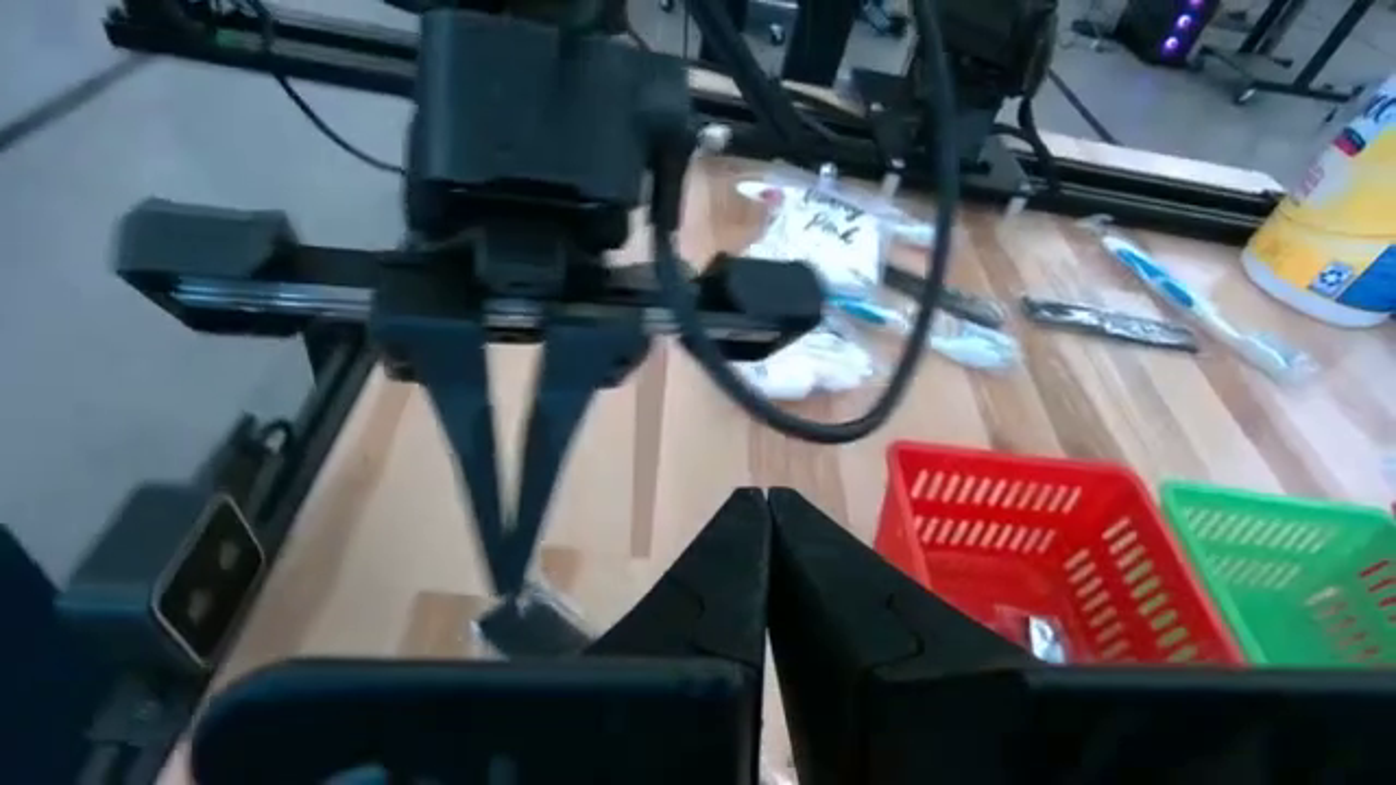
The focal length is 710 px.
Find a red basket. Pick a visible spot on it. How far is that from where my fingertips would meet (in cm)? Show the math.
Where the fingertips would meet: at (766, 515), depth ~ 10.9 cm
Red basket: at (1030, 535), depth ~ 31.5 cm
Forward = object depth - fingertip depth = 31.5 - 10.9 = 20.6 cm
Right of the fingertips ~ 13.8 cm
Down from the fingertips ~ 4.4 cm
Total distance = sqrt(forward**2 + right**2 + down**2) = sqrt(20.6**2 + 13.8**2 + 4.4**2) = 25.2 cm
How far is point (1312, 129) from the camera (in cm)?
362.6
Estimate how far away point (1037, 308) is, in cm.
47.9
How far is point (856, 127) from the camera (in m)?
0.600
